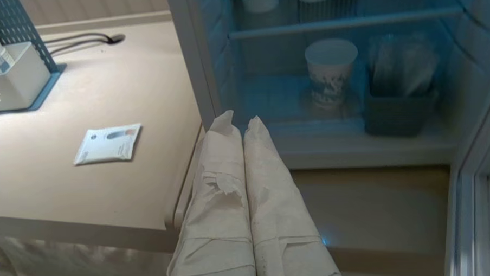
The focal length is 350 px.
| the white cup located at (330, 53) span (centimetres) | 10 |
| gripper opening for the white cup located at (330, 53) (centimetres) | 6 |
